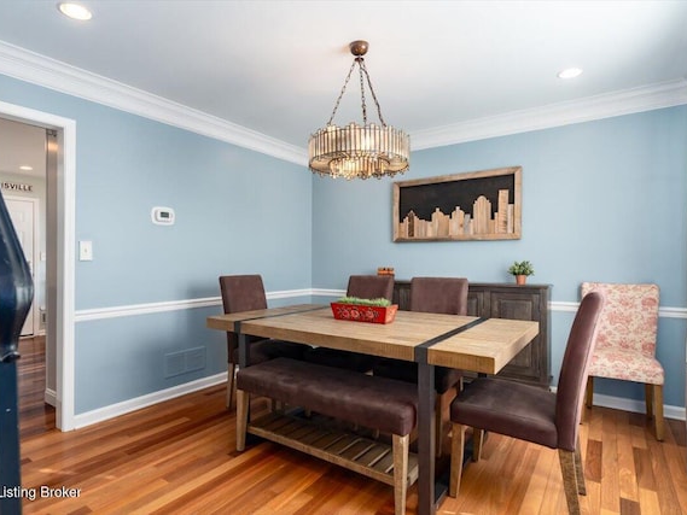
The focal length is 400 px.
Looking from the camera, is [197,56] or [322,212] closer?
[197,56]

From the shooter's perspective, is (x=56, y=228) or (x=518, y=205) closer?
(x=56, y=228)

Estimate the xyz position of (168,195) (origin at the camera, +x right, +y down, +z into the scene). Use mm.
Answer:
(-1445, -508, 3282)

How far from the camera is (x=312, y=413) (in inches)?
113

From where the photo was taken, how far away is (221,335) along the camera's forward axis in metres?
3.74

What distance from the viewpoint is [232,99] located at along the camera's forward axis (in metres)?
3.20

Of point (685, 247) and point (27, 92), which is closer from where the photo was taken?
point (27, 92)

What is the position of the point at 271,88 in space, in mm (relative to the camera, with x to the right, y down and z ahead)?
(-544, -1265, 2999)

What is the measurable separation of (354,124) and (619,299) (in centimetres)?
245

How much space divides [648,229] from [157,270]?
3.81 meters

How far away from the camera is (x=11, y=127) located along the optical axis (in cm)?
376

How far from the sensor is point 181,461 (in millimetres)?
2263

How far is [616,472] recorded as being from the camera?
7.28 ft

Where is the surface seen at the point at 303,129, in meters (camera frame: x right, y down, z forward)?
(-0.39, -1.26, 3.95)

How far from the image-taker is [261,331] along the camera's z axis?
7.63ft

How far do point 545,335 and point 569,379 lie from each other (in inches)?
66.6

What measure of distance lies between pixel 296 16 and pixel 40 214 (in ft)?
18.6

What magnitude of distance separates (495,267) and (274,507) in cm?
273

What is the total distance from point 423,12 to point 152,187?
232 centimetres

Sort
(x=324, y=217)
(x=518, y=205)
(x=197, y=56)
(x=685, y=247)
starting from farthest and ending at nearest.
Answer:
(x=324, y=217) → (x=518, y=205) → (x=685, y=247) → (x=197, y=56)

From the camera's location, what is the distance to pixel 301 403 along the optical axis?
6.92ft

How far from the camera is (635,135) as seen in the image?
316cm

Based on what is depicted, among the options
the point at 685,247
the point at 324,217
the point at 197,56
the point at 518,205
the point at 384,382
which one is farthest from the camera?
the point at 324,217
